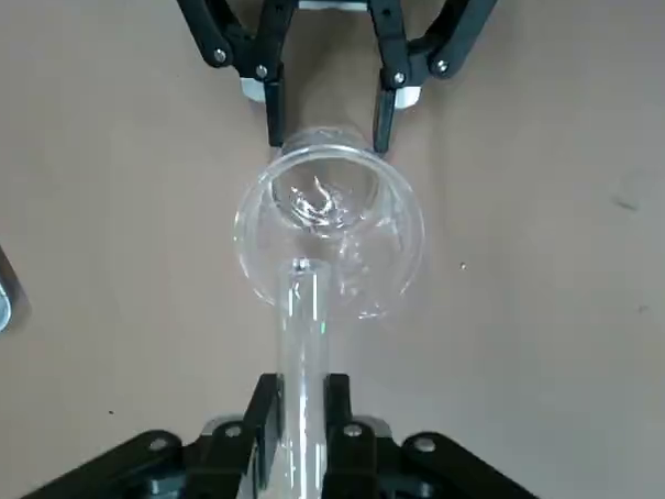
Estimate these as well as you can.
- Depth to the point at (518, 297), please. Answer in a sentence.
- Relative to the camera, the point at (518, 297) sits at a depth of 300 mm.
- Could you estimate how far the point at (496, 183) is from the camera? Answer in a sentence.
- Relative to the camera, the point at (496, 183) sits at a depth of 267 mm.
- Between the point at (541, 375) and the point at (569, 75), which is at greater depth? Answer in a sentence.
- Of the point at (541, 375) and the point at (569, 75), the camera is farther from the point at (541, 375).
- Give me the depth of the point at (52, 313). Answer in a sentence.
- Looking through the camera, the point at (52, 313) is about 290 mm away.
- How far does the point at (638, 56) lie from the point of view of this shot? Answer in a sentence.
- From the lens, the point at (638, 56) is about 241 mm away.
